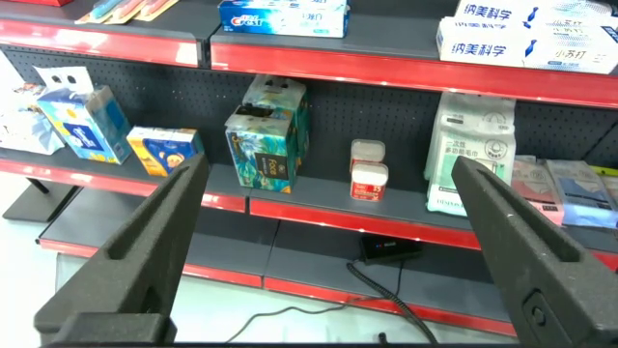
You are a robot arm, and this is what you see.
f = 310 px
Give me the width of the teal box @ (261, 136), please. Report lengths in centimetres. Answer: 14.5cm
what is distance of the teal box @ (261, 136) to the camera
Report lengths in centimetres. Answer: 63.4cm
